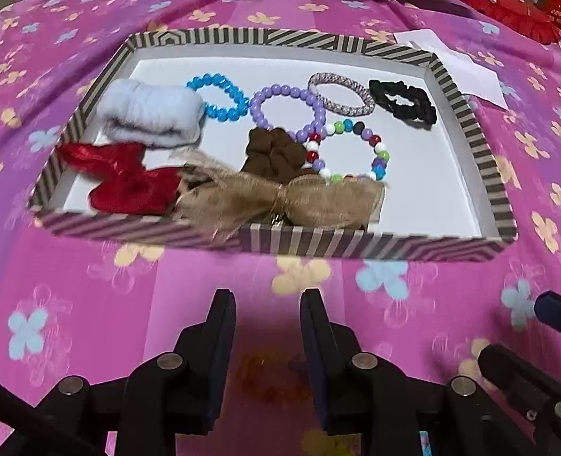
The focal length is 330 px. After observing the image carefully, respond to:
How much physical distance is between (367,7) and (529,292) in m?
0.47

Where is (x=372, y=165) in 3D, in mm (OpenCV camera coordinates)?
(71, -48, 245)

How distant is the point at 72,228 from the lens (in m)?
0.19

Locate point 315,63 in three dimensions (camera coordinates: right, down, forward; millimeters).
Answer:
(38, -173, 315)

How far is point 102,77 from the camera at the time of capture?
24.6 centimetres

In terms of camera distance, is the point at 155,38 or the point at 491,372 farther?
the point at 155,38

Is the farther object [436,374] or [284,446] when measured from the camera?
[436,374]

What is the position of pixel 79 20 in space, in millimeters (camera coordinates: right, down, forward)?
(-338, -350, 397)

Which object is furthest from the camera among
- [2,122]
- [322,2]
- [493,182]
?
[322,2]

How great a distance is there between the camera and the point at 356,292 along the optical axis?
0.20 meters

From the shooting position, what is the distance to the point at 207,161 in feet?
0.56

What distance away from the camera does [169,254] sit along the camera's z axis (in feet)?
0.67

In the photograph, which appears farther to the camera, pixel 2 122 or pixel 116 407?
pixel 2 122

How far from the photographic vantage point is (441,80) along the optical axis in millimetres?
284

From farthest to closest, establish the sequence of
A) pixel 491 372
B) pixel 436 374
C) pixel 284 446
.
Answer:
1. pixel 436 374
2. pixel 284 446
3. pixel 491 372

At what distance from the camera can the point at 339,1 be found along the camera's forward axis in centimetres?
43.3

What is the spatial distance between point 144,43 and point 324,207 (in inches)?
10.98

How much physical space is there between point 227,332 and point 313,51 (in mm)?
301

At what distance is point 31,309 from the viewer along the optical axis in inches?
6.85

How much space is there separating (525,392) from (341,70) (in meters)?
0.32

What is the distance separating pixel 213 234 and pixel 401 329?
0.415ft

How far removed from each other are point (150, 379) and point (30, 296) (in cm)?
18.0

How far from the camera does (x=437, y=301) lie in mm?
197
